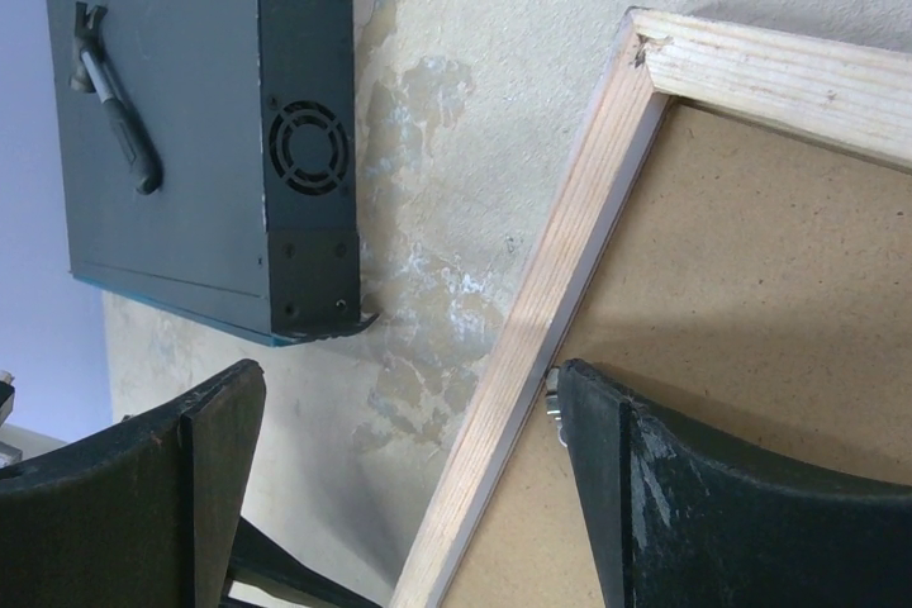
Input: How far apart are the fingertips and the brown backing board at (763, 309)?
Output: Looks like 3.4 inches.
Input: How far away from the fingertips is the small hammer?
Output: Approximately 13.5 inches.
